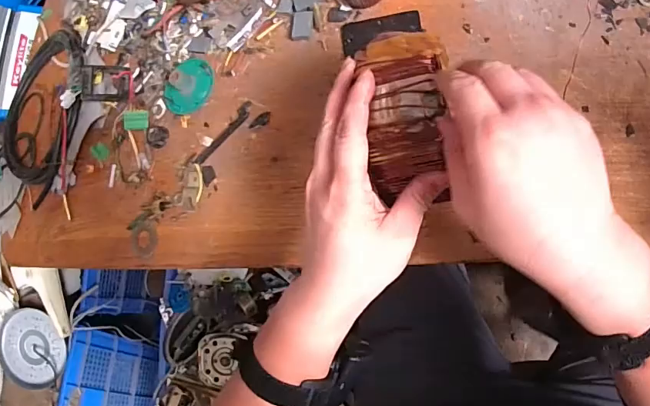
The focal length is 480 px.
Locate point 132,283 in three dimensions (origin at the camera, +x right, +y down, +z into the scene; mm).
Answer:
(-526, 206, 1192)

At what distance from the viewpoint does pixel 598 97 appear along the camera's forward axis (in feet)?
1.244

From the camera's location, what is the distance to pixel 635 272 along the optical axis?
20.2 centimetres

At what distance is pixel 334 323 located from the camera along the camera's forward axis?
0.317m

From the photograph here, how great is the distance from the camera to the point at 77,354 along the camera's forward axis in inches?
38.56

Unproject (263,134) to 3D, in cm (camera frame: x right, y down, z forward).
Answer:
(-6.6, -7.2, 49.5)

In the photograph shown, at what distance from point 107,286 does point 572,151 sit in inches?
44.38

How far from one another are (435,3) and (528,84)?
0.850 ft

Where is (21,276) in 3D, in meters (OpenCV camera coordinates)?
(-0.717, 0.154, 0.926)

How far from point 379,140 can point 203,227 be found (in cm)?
25.7

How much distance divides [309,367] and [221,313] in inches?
21.00

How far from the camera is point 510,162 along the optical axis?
0.211m

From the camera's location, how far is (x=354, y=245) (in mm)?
302

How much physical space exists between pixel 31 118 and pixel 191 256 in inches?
15.93

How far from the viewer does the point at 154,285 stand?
1.237 m

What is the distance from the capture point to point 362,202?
29.7cm

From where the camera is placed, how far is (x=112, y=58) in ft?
1.942
